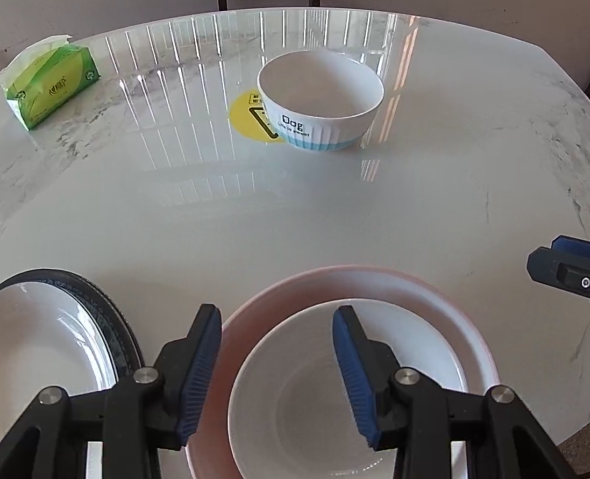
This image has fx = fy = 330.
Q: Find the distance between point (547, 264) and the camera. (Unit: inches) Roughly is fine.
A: Around 5 in.
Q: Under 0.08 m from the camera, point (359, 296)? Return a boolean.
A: False
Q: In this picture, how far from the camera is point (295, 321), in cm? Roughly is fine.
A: About 15 cm from the camera.
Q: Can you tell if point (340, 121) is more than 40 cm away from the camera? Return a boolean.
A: False
